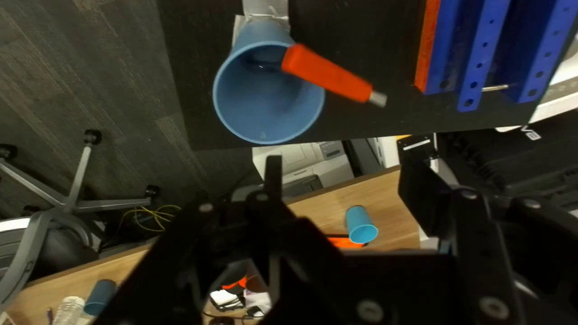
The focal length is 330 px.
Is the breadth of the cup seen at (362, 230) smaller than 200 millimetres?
yes
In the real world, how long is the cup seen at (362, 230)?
109 millimetres
